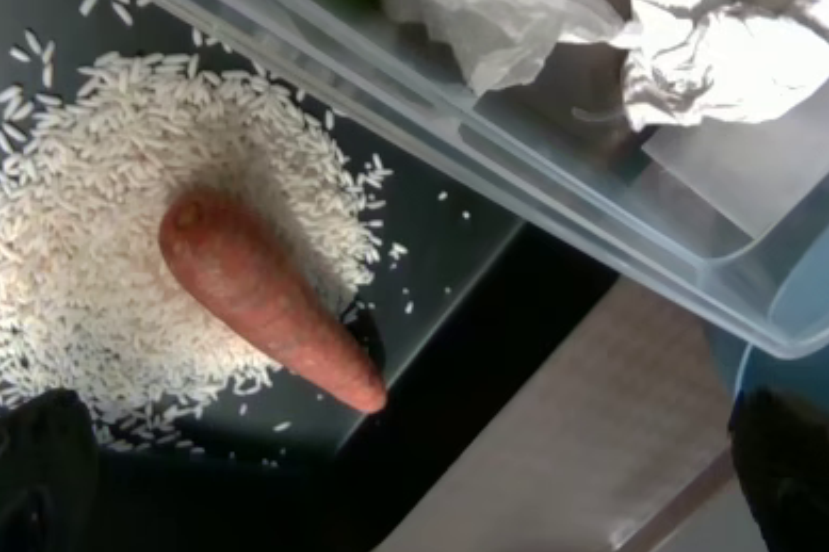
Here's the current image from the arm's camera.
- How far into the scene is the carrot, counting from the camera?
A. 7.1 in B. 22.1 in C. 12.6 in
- A.
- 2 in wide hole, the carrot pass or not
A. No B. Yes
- B.
